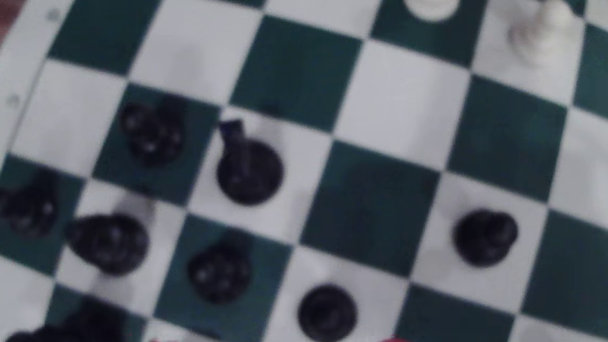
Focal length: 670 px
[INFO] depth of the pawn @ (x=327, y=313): 7in
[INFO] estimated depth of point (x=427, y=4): 8in
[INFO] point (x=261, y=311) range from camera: 8in
